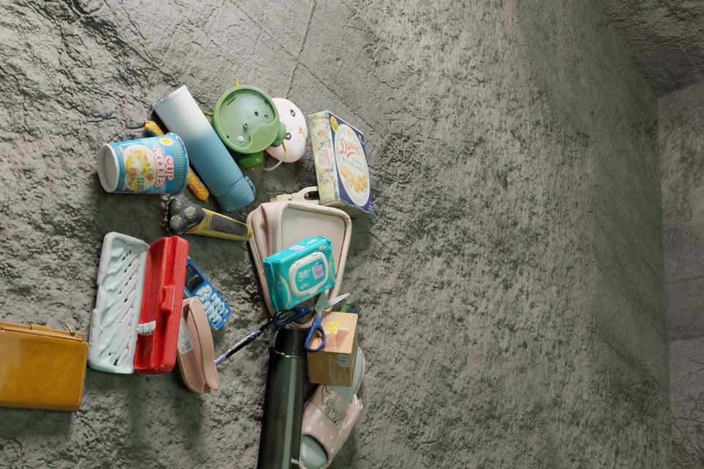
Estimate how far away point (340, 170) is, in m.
1.310
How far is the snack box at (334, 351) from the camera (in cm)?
118.1
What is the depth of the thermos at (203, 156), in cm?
111.2
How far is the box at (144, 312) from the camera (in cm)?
94.9
